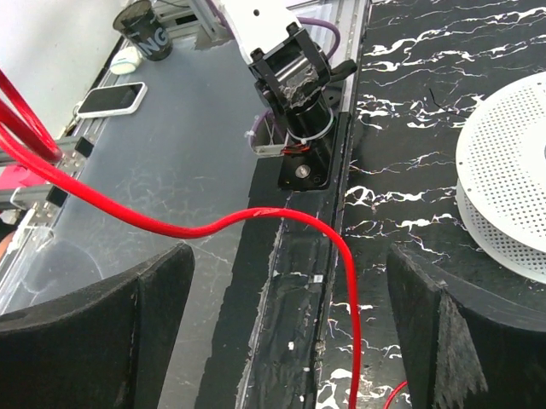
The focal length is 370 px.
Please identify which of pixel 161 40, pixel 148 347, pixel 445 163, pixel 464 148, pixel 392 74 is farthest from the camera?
pixel 161 40

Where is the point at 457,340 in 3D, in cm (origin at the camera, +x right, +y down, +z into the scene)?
(4.1, 3.0, 7.8)

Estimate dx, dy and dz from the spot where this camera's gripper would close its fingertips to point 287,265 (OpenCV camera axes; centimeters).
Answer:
(1.1, 5.1, 28.0)

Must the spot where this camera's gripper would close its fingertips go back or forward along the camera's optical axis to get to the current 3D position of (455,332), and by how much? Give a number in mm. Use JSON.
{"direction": "back", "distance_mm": 70}

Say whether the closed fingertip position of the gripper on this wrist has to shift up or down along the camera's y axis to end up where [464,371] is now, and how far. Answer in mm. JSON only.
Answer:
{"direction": "down", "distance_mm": 17}

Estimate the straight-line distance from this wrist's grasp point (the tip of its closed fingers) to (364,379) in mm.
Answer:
246

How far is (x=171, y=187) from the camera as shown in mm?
582

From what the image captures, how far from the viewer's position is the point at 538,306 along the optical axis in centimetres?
30.1

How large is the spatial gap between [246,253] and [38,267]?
1.241 ft

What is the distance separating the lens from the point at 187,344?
43.2 cm

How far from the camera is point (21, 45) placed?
2161 mm

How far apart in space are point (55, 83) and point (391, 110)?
7.941 feet

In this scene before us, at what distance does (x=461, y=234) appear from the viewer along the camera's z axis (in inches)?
14.16

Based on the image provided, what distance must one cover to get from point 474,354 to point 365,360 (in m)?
0.298

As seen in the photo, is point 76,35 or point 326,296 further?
point 76,35

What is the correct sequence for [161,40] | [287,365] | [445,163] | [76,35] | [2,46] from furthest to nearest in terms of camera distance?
[76,35], [2,46], [161,40], [445,163], [287,365]

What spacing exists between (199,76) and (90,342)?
27.19 inches

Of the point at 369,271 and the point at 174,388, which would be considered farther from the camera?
the point at 174,388

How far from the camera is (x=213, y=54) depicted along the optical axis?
729 millimetres

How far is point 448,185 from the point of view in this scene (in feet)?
1.285

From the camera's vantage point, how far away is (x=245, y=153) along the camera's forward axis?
1.813ft

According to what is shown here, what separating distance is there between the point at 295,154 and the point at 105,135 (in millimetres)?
427

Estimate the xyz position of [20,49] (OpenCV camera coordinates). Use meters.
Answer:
(-1.379, -0.848, 2.152)

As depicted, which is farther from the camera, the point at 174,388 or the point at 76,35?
the point at 76,35

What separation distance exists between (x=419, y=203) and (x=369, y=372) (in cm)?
18.4

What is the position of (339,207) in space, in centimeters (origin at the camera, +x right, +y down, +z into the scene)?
(8.0, 0.4, 43.8)

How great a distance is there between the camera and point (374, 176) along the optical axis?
0.438 meters
